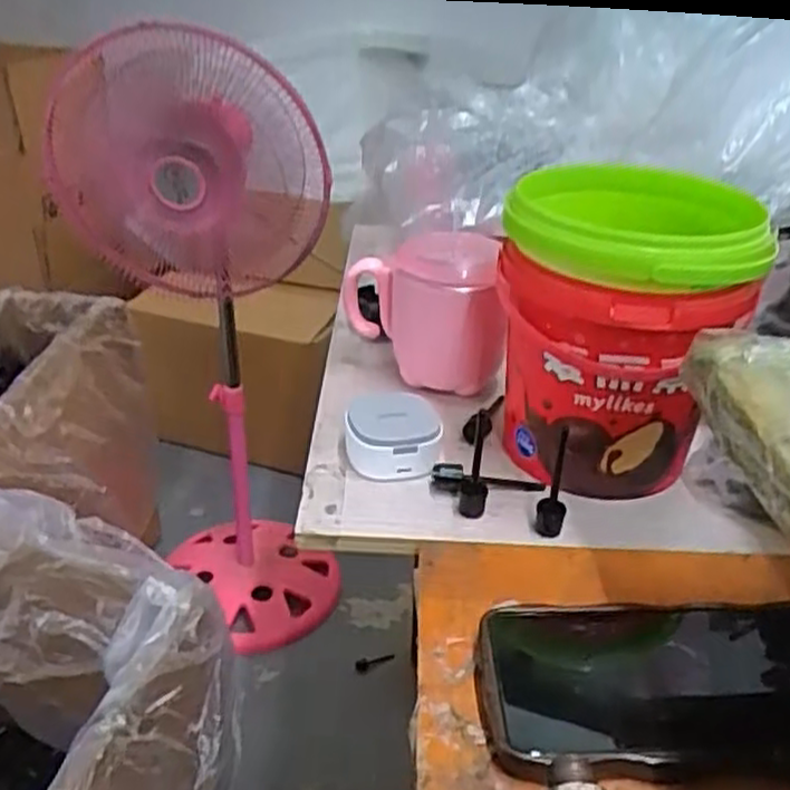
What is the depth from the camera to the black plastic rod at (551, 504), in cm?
43.0
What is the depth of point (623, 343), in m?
0.41
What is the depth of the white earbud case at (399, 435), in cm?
48.6
